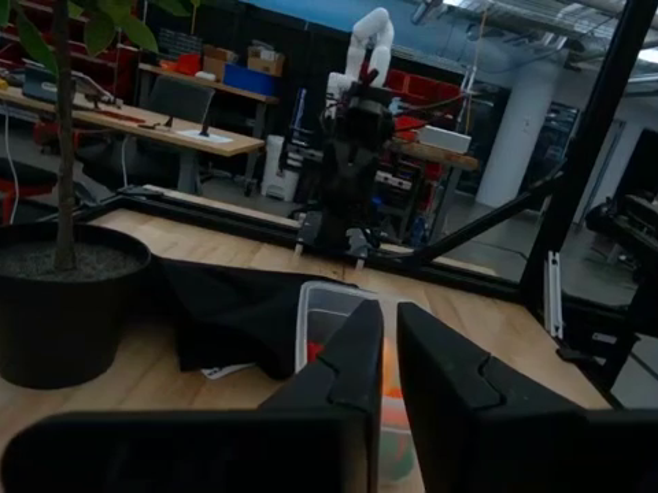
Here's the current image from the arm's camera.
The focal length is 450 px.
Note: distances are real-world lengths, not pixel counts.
The spot at x=584, y=165 and the spot at x=564, y=43: distance?
4.80 m
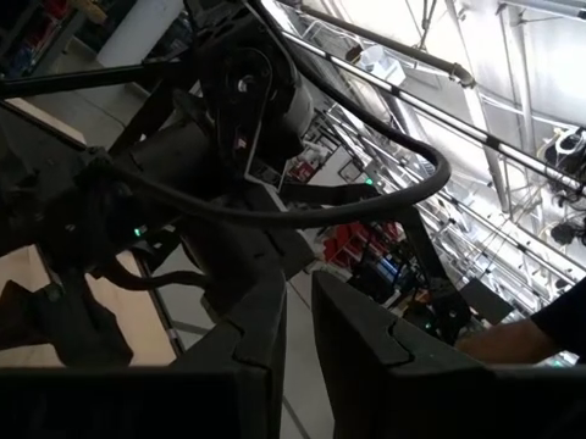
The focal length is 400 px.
The spot at x=553, y=34 and the spot at x=47, y=212: distance?
4.08 m
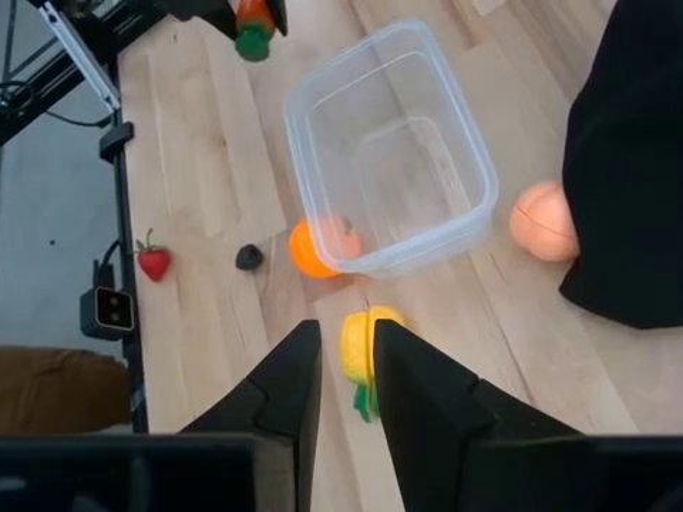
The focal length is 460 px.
The spot at x=643, y=427 and the spot at x=204, y=199: distance?
0.43 m
